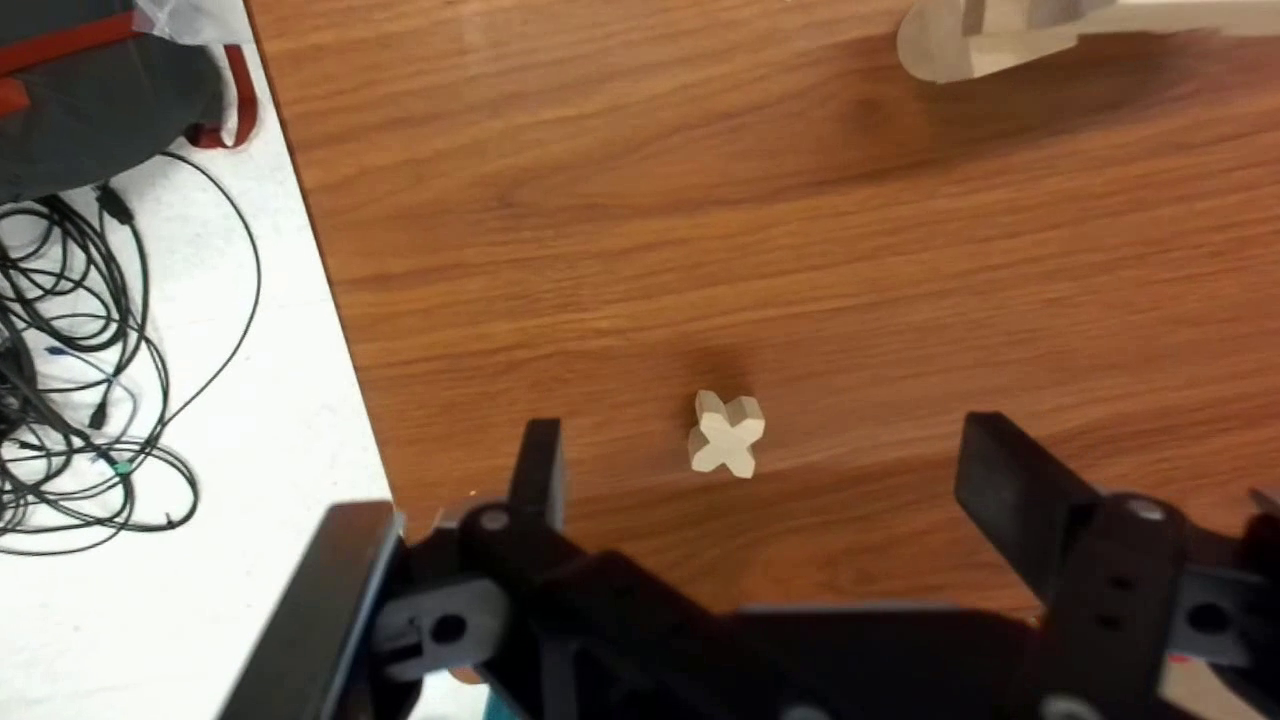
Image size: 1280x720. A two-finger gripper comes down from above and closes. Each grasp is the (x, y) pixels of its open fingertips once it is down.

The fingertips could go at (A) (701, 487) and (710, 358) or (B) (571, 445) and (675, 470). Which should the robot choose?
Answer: A

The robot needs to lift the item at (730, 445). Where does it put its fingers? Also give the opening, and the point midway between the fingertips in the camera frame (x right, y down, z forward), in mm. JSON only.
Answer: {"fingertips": [[664, 421], [784, 431]], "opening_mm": 49, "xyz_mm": [33, 26, 298]}

